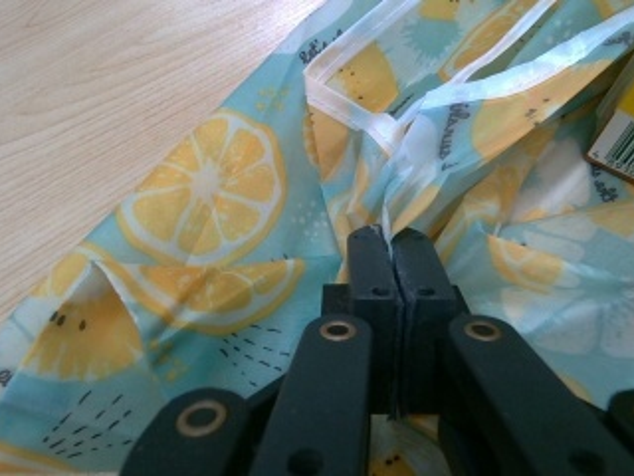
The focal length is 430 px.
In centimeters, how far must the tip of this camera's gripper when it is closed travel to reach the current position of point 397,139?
3.5

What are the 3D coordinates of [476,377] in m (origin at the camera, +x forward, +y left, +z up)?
(0.060, -0.023, -0.020)

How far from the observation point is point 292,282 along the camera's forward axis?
10.6 cm

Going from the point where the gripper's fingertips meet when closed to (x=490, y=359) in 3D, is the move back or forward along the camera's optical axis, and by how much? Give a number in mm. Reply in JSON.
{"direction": "back", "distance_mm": 49}

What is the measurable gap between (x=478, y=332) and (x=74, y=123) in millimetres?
166

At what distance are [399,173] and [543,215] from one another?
0.147ft

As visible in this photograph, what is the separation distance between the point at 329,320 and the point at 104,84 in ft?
0.509

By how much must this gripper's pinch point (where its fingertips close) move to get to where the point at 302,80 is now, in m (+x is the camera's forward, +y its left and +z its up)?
(0.023, 0.021, 0.057)

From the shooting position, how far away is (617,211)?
0.100 meters

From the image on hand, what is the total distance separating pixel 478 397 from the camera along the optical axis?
5.9 cm

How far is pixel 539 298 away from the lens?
93mm

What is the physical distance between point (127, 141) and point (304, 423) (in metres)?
0.140

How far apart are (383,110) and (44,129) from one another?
0.425 feet

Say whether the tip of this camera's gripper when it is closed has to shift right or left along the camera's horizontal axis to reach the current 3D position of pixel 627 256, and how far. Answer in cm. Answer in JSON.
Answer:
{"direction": "right", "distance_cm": 5.5}

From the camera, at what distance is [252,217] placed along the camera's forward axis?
0.118 metres

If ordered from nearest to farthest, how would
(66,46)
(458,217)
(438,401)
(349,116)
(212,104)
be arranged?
(438,401) < (458,217) < (349,116) < (212,104) < (66,46)

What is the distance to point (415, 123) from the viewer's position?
0.109 metres

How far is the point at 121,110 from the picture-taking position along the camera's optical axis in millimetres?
170

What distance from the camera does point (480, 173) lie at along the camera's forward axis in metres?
0.106

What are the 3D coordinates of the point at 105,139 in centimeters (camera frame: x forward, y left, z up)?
(16.3, 7.8, 3.6)

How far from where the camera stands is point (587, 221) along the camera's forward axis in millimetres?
102

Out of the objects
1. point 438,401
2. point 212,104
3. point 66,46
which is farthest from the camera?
point 66,46

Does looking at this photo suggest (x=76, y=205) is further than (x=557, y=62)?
Yes

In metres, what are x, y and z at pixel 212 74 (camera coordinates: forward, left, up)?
(0.174, 0.041, 0.065)

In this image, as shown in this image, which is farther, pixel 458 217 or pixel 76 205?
pixel 76 205

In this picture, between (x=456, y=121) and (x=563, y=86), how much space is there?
2.8 cm

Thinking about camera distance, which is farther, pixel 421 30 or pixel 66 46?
pixel 66 46
